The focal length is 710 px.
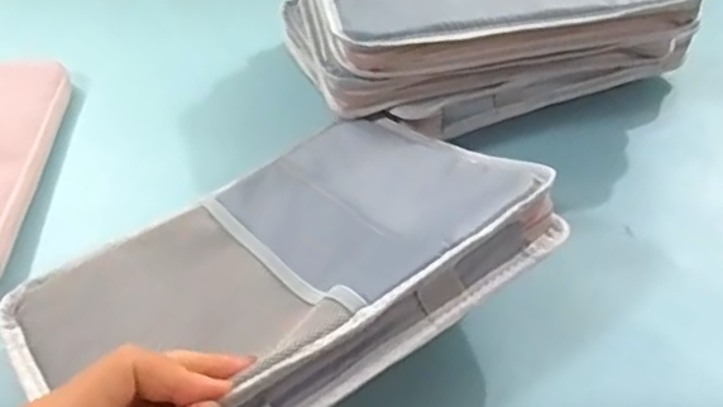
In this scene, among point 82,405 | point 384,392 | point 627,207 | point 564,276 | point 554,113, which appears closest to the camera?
point 82,405

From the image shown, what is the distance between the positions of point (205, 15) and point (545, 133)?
473 mm

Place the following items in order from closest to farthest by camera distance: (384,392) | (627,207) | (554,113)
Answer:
1. (384,392)
2. (627,207)
3. (554,113)

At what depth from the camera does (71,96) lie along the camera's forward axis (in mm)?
642

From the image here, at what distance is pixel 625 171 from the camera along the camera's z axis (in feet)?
1.766

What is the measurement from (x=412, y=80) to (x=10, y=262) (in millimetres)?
307

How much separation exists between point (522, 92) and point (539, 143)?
0.043 m

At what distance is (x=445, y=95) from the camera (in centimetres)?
52.4

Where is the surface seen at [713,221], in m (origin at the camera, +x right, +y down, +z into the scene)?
(0.250, 0.013, 0.493)

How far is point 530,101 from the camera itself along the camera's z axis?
0.561 m

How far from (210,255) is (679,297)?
0.303 meters

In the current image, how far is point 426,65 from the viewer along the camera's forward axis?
50.2cm

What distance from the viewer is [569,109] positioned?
59.0 cm

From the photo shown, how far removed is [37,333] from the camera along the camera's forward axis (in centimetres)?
42.4

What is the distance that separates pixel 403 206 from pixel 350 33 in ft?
0.464

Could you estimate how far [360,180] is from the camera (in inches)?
18.59

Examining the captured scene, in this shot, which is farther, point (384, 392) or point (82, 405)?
point (384, 392)

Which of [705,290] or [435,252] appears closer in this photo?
[435,252]

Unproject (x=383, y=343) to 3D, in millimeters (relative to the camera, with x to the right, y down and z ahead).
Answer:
(11, 69, 355)

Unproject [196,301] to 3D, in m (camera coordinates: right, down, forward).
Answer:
(-0.097, 0.058, 0.429)

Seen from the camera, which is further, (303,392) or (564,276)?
(564,276)

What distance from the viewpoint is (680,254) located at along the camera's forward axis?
0.476 m

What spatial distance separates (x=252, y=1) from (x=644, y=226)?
1.905 feet
